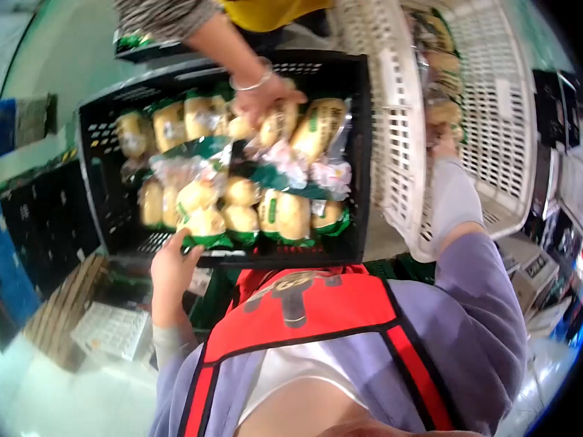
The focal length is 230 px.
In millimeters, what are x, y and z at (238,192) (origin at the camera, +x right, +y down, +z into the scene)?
(-103, -50, 430)

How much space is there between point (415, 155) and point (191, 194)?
39.8cm

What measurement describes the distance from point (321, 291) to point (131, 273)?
5.140 ft

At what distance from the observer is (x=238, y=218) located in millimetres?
445

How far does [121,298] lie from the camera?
110.2 centimetres

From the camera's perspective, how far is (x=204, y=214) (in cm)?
40.8

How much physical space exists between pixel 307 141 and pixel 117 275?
63.74 inches

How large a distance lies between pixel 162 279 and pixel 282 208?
0.879ft

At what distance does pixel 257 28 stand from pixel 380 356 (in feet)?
2.726

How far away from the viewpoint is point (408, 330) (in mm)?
182

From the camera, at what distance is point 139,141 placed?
429mm

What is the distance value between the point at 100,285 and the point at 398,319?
184.8cm

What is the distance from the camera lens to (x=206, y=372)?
0.186 m

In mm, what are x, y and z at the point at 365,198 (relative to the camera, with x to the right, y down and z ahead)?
(133, -35, 389)

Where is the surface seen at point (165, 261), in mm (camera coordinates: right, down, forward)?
(-216, 76, 341)

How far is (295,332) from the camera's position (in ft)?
0.686

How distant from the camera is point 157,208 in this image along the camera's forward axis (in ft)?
1.639

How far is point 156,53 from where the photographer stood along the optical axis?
28.23 inches
